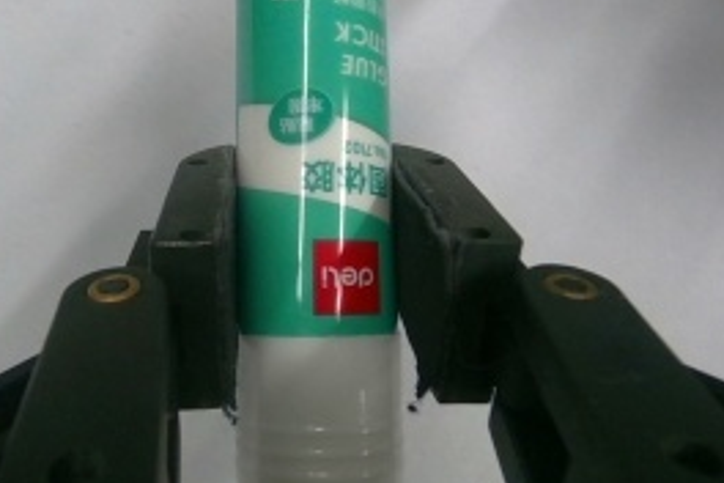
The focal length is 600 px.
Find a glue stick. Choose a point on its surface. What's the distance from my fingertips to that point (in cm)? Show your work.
Where the fingertips would meet: pixel (306, 210), depth ≈ 10.8 cm
Glue stick: pixel (316, 440), depth ≈ 8.0 cm
Forward = object depth - fingertip depth = 8.0 - 10.8 = -2.8 cm
Right of the fingertips ≈ 0.0 cm
Down from the fingertips ≈ 3.2 cm
Straight-line distance = sqrt(forward^2 + right^2 + down^2) = sqrt((-2.8)^2 + 0.0^2 + 3.2^2) = 4.3 cm
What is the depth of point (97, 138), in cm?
14.8
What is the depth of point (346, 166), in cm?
8.3
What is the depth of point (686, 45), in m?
0.165
